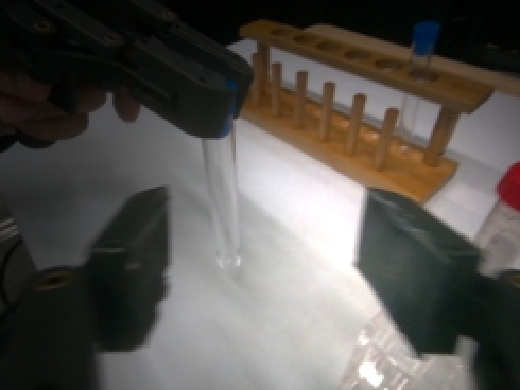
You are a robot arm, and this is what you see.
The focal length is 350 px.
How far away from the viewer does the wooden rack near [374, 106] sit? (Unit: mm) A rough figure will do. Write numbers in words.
four hundred twenty-four millimetres

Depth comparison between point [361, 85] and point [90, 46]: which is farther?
point [361, 85]

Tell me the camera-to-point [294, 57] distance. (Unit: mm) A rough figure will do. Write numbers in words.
five hundred twenty-four millimetres

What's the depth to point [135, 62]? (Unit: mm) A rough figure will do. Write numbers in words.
one hundred twenty-five millimetres

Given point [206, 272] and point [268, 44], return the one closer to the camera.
point [206, 272]

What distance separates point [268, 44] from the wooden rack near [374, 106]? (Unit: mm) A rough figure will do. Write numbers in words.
one hundred forty-eight millimetres

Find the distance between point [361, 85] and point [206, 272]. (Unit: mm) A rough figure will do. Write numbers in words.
three hundred thirty-two millimetres

